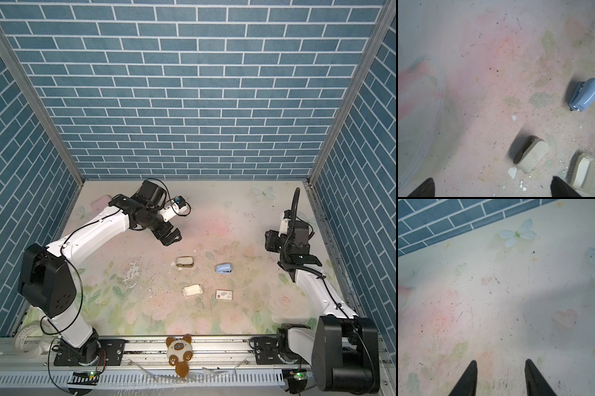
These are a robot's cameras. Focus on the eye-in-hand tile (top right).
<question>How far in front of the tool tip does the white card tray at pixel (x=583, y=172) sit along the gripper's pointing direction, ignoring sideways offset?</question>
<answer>Roughly 9.8 cm</answer>
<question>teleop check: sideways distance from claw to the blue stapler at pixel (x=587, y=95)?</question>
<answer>Right 17.3 cm</answer>
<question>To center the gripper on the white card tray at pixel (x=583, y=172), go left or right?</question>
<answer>Right</answer>
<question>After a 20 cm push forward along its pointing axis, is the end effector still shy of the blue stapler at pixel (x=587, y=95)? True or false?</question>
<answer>False</answer>
